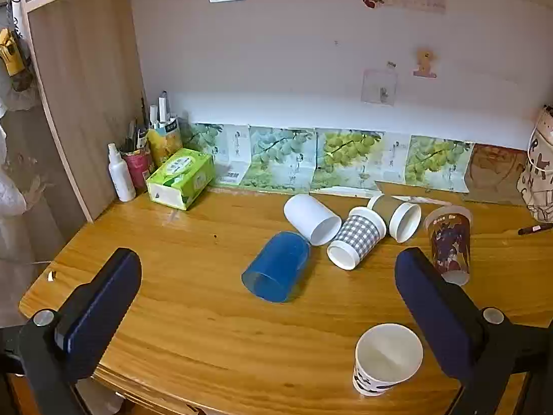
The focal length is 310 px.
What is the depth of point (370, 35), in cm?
53.3
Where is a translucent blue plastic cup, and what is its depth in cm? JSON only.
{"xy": [270, 277], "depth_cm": 38.4}
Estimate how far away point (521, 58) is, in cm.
44.7
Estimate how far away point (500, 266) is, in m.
0.399
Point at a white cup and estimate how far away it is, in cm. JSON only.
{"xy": [388, 356], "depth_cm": 25.0}
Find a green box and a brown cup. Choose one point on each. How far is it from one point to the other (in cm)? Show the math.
Green box: at (187, 172), depth ≈ 60.6 cm
Brown cup: at (446, 226), depth ≈ 41.2 cm
Difference across the image ≈ 44.2 cm
Depth difference = 60.6 − 41.2 = 19.4 cm
Distance = √(difference across the image² + depth difference²) = √(44.2² + 19.4²) = 48.3 cm
